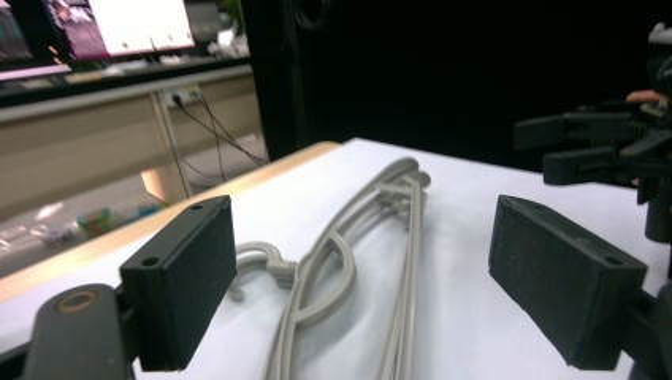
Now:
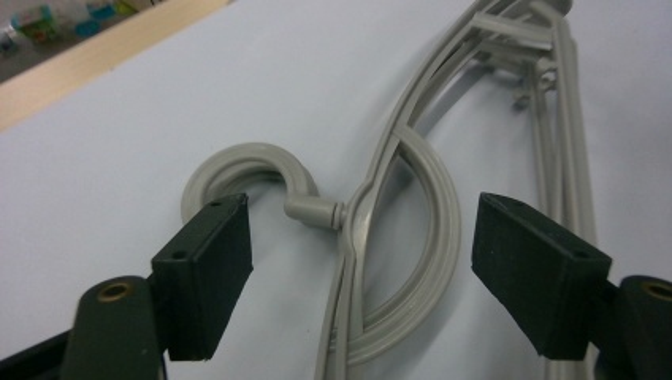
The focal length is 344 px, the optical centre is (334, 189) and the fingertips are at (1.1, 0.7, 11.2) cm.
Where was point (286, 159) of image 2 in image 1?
[268, 245]
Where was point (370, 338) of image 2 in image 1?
[304, 311]
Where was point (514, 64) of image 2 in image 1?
[404, 207]
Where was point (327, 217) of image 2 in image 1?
[286, 270]
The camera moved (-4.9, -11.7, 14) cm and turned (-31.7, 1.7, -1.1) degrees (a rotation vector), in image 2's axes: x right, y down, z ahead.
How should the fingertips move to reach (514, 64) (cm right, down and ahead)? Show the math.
In image 1: (404, 207)
Lens distortion: small
Corrected for the turn = (404, 207) rotated by (31.7, -1.7, 1.1) degrees = (404, 3)
Shift in x = 404 - 514 = -110 px
Pixels from centre = 404 - 334 = 70 px
Depth = (focal length × move right - pixels from centre × move ahead) / shift = (344 × (-4.9) - 70 × 14) / (-110) = (-1685.6 - 980) / (-110) = -2665.6 / (-110) = 24.2 cm
Right of the camera = (x - centre x) × depth / focal length = (514 - 334) × 24.2 / 344 = 12.7 cm
Down from the camera = (y - centre y) × depth / focal length = (64 - 189) × 24.2 / 344 = -8.8 cm
From the fingertips = (right, down, depth) - fingertips = (12.7, -8.8, 24.2) - (1.1, 0.7, 11.2) = (11.6, -9.5, 13.0) cm
If I closed now, would that point be between the fingertips? no
